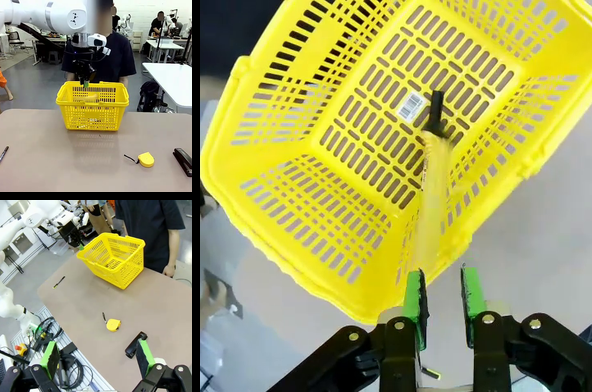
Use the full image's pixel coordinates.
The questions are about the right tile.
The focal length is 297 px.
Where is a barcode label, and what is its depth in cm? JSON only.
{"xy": [411, 105], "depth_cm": 38.5}
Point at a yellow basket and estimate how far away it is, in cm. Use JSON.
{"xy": [287, 105], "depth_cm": 30.8}
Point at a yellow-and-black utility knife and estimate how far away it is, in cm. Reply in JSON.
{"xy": [433, 154], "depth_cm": 33.1}
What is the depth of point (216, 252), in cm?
166.2
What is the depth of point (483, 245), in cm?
43.7
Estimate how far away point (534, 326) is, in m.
0.094
